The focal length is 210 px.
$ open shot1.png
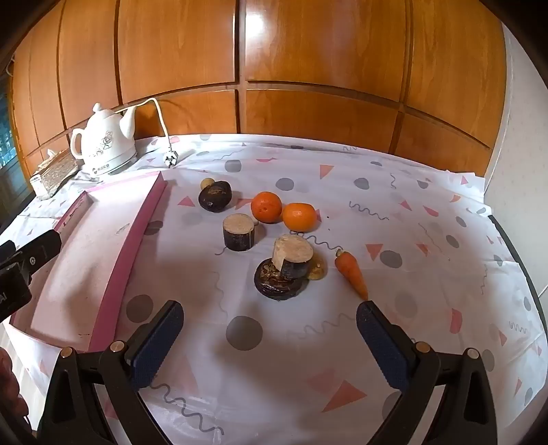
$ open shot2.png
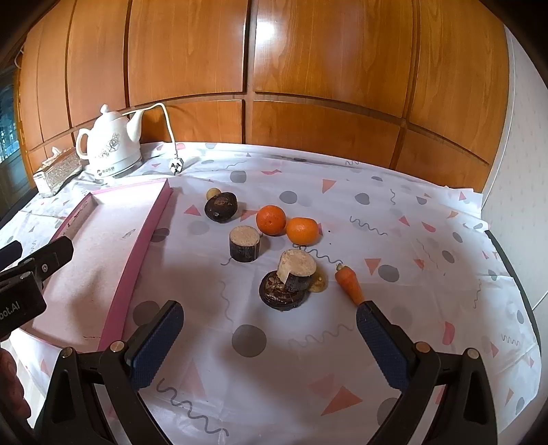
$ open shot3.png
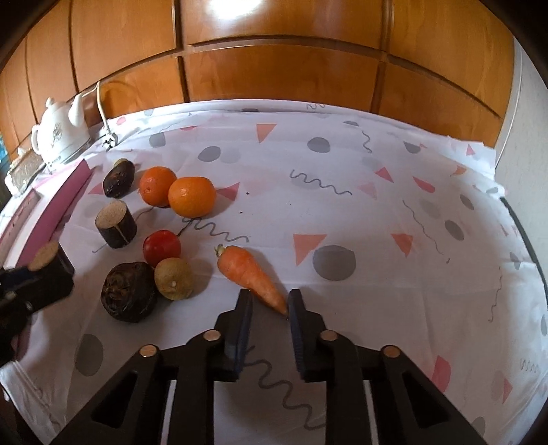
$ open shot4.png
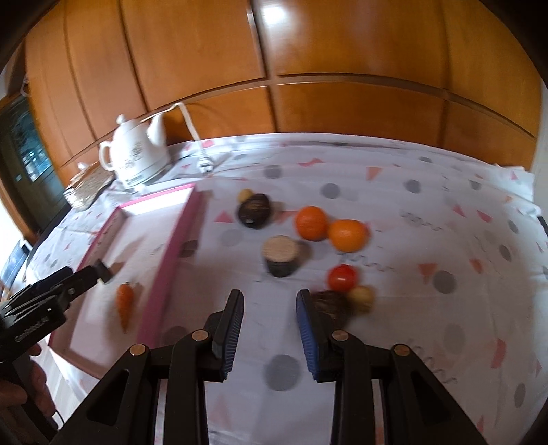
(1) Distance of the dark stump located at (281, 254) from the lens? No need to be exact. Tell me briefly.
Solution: Its depth is about 0.20m.
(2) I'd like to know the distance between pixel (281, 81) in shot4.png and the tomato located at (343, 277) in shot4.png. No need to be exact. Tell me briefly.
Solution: approx 0.42m
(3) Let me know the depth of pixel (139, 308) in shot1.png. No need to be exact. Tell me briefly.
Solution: It's roughly 0.17m from the lens.
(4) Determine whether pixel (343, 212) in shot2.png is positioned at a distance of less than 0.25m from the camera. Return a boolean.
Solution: False
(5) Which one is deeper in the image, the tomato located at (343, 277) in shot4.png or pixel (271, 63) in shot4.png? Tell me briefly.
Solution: That would be pixel (271, 63) in shot4.png.
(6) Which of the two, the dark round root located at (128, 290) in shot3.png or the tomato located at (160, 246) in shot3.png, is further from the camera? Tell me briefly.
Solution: The tomato is further away.
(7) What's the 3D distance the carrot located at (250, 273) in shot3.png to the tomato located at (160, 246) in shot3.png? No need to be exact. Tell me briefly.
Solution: Close to 0.06m.
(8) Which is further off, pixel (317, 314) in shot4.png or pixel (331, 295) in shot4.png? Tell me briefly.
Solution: Pixel (331, 295) in shot4.png is the farther one.
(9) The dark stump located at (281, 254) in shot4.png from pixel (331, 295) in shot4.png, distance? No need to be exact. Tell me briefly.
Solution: Approximately 0.06m.
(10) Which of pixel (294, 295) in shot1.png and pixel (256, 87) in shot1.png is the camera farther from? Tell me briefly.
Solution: My answer is pixel (256, 87) in shot1.png.
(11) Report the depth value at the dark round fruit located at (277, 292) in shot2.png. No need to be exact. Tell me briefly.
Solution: Estimated at 0.19m.
